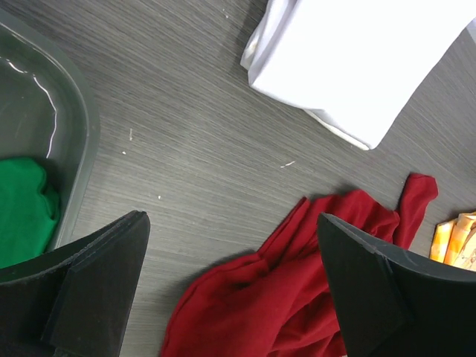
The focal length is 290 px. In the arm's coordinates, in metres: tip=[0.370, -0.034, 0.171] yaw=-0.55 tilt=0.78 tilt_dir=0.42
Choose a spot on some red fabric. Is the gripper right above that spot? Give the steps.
Red fabric: pixel (262, 304)
Where the gripper would land: (154, 163)
Error right in the picture ≈ 0.097 m
Error up in the picture ≈ -0.164 m
Picture right, in the arm's axes = (cos(yaw), sin(yaw)) = (cos(-0.55), sin(-0.55)) = (0.853, -0.523)
Picture up, in the arm's axes = (-sin(yaw), cos(yaw)) = (0.523, 0.853)
Move = error right · picture right + error up · picture up = 0.097 · (0.853, -0.523) + (-0.164) · (0.523, 0.853) = (-0.003, -0.191) m
New position = tip + move = (0.370, -0.034) + (-0.003, -0.191) = (0.367, -0.225) m
Length of the move = √((-0.003)² + (-0.191)²) = 0.191 m
Lined up (within 0.02 m)? 0.191 ≥ 0.02, so no
